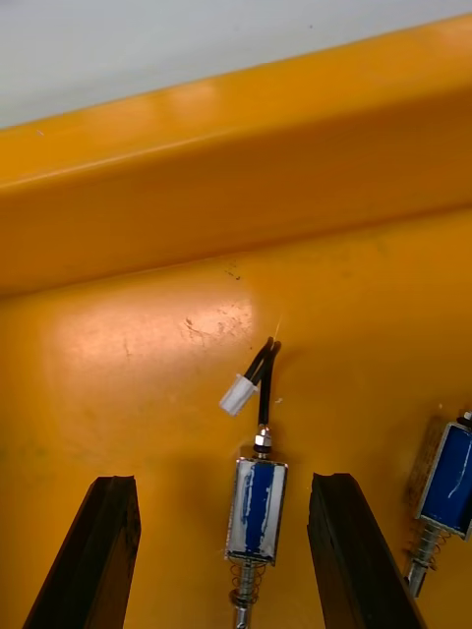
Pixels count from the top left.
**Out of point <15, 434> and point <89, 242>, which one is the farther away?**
Point <15, 434> lies farther out.

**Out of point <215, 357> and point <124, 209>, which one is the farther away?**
Point <215, 357> lies farther out.

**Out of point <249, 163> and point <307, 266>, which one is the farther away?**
Point <307, 266> lies farther out.

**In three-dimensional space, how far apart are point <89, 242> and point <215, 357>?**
Around 57 mm.

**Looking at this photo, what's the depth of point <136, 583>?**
That's 131 mm.

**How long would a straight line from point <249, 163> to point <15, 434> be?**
About 131 mm.

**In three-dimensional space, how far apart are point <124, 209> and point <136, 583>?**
Approximately 124 mm.

